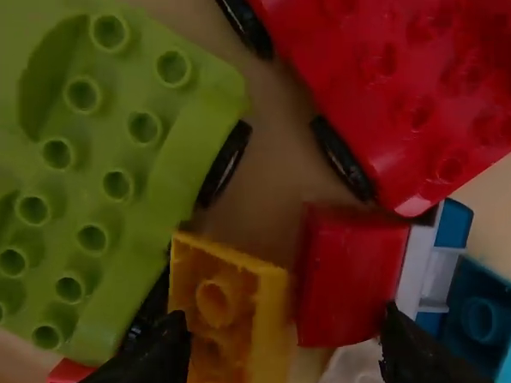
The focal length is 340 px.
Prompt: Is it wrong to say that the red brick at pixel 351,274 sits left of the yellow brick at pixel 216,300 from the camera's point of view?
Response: Yes

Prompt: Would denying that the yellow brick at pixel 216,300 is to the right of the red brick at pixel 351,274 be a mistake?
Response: No

